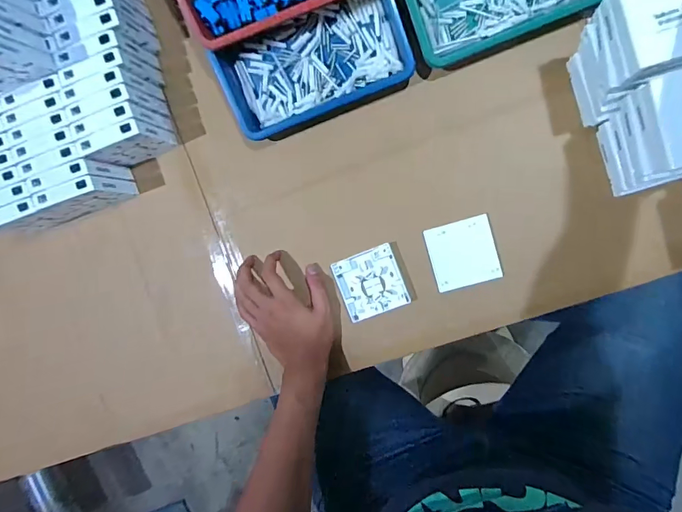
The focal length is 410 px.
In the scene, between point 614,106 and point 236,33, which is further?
point 236,33

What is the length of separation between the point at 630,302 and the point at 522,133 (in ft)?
0.878

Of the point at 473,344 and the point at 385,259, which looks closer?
the point at 385,259

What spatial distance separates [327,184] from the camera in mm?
601

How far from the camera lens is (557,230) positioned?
0.520 metres

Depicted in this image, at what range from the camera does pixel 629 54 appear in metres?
0.367

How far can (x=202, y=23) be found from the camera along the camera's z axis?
511mm

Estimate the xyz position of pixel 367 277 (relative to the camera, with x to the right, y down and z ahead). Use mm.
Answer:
(38, 29, 568)

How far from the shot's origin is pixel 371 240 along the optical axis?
2.040ft

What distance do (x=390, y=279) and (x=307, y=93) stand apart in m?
0.274

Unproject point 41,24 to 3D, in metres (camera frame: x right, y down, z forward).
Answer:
(-0.361, -0.282, 0.538)

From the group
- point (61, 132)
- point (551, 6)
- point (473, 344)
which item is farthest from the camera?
point (473, 344)

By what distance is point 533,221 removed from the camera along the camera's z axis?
540 millimetres

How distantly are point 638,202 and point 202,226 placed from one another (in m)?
0.595

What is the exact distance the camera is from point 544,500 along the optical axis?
348 mm

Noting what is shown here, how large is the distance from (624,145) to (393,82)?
0.286 m

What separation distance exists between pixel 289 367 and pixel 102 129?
37.9cm

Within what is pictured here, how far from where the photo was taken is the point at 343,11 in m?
0.524

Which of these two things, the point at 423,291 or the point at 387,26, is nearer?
the point at 387,26

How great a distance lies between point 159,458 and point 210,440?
0.794 ft

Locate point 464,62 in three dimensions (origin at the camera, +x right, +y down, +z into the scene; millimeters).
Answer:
(159, -246, 513)

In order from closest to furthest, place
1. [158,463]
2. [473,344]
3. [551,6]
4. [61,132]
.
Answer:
[551,6], [61,132], [473,344], [158,463]

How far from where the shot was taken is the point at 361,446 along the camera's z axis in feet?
1.860
